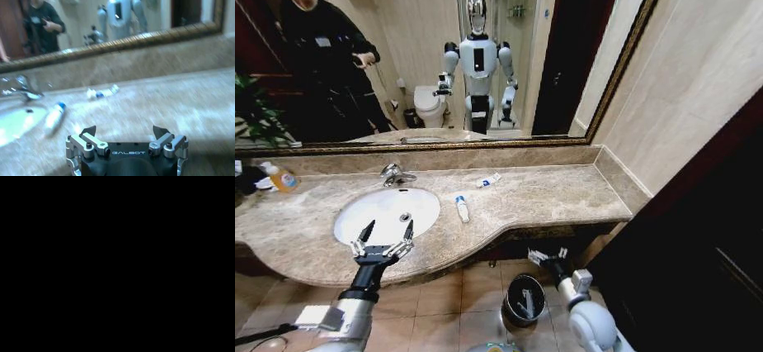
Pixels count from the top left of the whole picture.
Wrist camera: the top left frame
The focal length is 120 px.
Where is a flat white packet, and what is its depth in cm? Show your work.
Location: (103, 92)
Endpoints: (86, 94), (118, 89)
Span in pixels = sqrt((118 - 86)**2 + (94 - 89)**2) = 32 px
Real span ~ 15.9 cm
Distance = focal length * real span / span in pixels = 120 * 15.9 / 32 = 59.6 cm
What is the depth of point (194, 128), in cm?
30.9
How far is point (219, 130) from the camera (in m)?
0.29
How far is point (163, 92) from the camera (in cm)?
50.3
